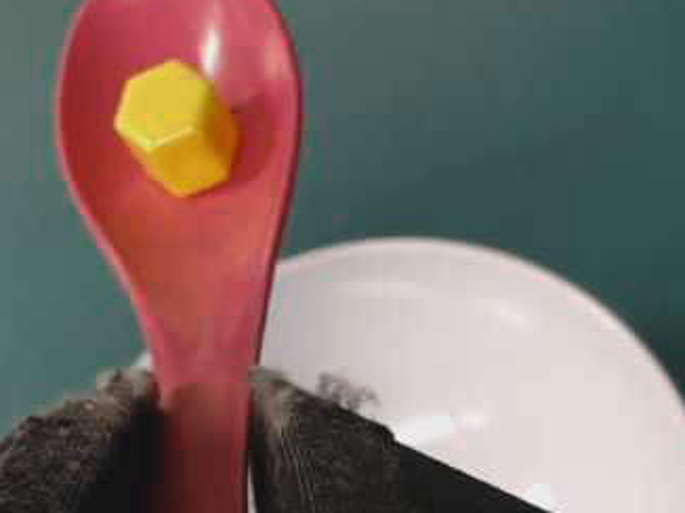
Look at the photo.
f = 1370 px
**Does the camera see the surface at 427,59 from a shorter distance than the surface at 377,406?**
no

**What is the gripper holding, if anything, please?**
The handle of a spoon

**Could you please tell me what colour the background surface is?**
Dark teal green

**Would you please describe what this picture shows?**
A gripper with dark, rough-textured fingers holds a reddish-pink spoon carrying a yellow hexagonal piece, with a round white dish behind it on a teal green surface.

**Please report the distance between the lens and the surface at 333,173. Tell me briefly.**
I'd estimate 44.2 cm.

